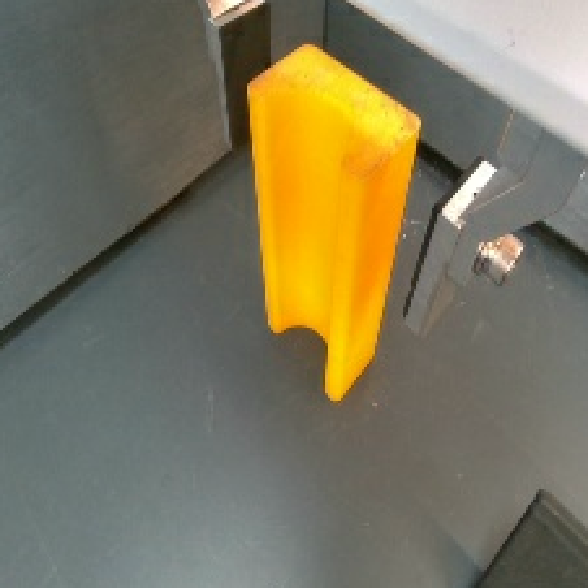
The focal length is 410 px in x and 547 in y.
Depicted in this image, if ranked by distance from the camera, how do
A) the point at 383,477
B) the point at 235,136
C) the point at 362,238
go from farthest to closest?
the point at 383,477
the point at 235,136
the point at 362,238

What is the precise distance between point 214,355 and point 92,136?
0.110 metres

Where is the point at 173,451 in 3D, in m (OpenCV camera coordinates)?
(-0.053, 0.052, 0.178)

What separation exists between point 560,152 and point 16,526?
20.8cm

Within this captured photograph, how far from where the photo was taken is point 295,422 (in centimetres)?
18.3

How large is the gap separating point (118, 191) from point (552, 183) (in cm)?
20.6

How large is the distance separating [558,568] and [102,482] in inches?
6.73

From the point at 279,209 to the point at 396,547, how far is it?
0.357 feet

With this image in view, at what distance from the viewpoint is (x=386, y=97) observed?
122 mm

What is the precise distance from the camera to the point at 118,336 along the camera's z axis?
20.5cm

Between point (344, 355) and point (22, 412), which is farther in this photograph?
point (22, 412)

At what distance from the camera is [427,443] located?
17.7 cm

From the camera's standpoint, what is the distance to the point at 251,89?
0.412 ft

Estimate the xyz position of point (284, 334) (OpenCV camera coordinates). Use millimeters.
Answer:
(-4, 15, 204)

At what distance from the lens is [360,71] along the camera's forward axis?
276 mm

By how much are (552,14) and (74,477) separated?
197 millimetres

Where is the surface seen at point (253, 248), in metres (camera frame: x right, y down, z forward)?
(-0.023, -0.019, 0.230)

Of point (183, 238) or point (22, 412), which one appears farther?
point (183, 238)

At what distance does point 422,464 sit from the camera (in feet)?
0.569

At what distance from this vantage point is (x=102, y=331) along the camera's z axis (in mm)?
207

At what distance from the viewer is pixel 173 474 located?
17.4 cm

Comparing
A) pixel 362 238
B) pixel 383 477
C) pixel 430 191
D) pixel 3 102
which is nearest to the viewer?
pixel 362 238

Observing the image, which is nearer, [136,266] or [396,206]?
[396,206]
